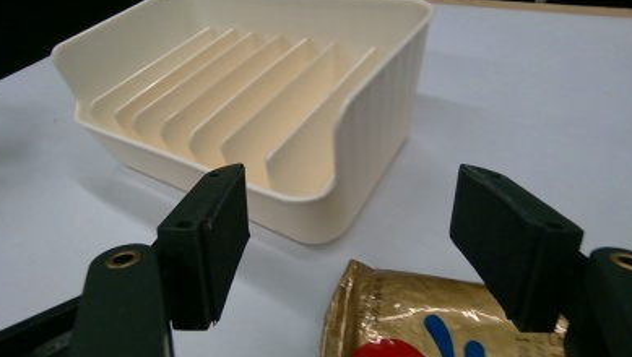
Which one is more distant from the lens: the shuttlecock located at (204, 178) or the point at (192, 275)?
no shuttlecock visible
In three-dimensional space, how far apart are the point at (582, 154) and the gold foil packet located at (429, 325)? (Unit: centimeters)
about 16.8 cm
